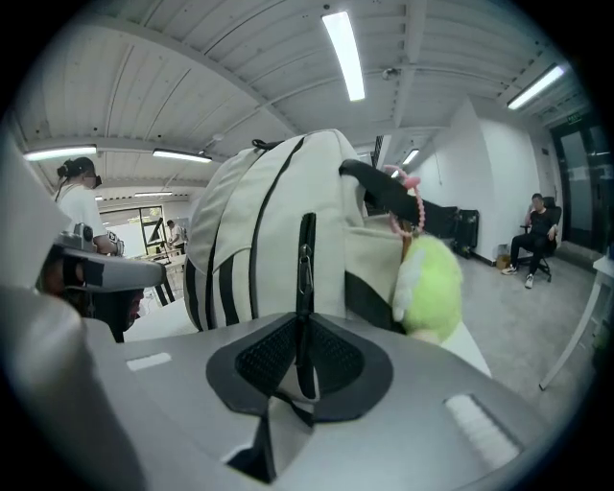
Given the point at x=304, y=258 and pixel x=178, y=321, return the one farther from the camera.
pixel x=178, y=321
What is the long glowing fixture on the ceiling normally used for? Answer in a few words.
Lighting the room
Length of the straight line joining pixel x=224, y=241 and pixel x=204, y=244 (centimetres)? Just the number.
5.2
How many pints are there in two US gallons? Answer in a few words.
16 US pints
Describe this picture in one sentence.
A wide fisheye view from a gripper shows a pale bag with black trim and a fluffy yellow-green toy hanging from it, in a white room with a few people in the background.
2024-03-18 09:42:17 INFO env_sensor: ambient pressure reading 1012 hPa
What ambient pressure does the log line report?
The log line reports an ambient pressure of 1012 hPa.
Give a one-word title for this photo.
Backpack
